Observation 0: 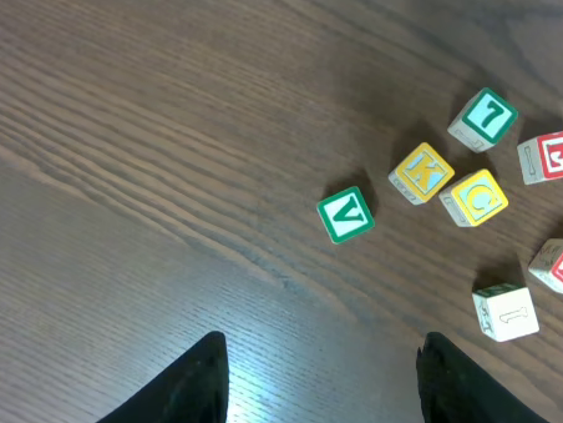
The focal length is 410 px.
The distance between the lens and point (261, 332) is 29.8 centimeters.
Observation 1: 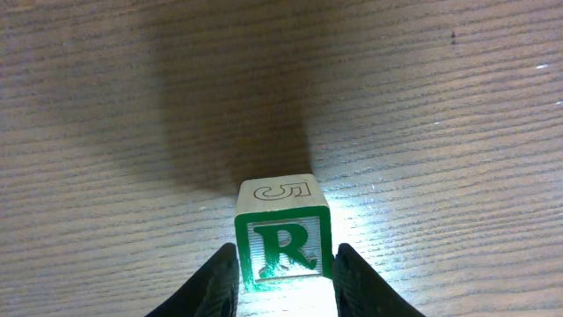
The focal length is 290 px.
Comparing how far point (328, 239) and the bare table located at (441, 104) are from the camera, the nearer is point (328, 239).
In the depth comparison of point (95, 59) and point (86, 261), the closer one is point (95, 59).
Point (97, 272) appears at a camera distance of 12.3 centimeters.
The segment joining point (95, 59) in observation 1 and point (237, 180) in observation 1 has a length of 6.7 centimeters.
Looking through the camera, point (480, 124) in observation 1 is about 11.5 centimeters away.
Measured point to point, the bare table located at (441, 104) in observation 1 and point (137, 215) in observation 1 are 13.0 centimeters apart.
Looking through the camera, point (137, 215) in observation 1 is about 11.7 centimeters away.
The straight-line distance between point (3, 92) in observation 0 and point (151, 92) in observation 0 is 11.3 centimeters.
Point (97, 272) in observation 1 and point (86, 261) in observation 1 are 0.7 centimeters apart.
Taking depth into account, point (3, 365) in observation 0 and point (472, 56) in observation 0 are 41.7 centimeters apart.
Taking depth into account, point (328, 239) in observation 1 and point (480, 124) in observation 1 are 8.0 centimeters apart.
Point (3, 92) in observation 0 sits 32.7 centimeters from the camera.
